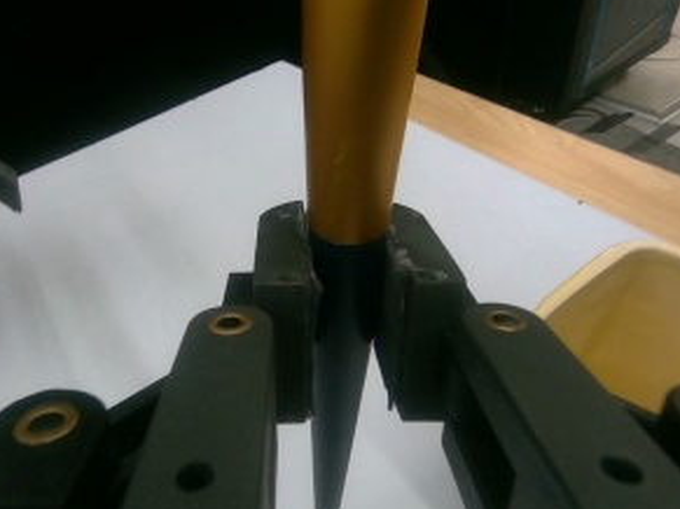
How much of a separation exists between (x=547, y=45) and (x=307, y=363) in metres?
1.676

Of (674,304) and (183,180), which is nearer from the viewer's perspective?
(674,304)

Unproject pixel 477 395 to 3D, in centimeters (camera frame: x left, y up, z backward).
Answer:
(-1.8, -1.9, -6.9)

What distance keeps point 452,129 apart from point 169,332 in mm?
337

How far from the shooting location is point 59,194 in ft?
1.542

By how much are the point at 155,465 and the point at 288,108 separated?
1.715 ft

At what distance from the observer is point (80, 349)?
0.333m

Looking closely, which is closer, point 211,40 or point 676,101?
point 211,40

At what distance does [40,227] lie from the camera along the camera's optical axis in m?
0.434

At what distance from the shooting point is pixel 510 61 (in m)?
1.599

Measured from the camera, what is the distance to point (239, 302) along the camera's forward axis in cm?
8.5

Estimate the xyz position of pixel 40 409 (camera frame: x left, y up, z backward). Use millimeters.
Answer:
(35, -18, -56)

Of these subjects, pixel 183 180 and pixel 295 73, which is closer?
pixel 183 180

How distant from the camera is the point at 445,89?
0.573 metres

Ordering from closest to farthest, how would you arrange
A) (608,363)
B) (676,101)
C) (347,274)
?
(347,274), (608,363), (676,101)

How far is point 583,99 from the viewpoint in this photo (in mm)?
1817

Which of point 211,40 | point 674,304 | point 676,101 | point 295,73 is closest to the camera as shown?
point 674,304

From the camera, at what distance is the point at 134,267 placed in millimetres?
386

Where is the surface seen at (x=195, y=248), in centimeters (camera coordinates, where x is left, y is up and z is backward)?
(11.5, 0.5, -39.5)

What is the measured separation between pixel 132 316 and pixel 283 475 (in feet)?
0.540

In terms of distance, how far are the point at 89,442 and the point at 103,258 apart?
15.05 inches

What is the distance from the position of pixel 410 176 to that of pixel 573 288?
0.258m

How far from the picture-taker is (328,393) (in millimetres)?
106
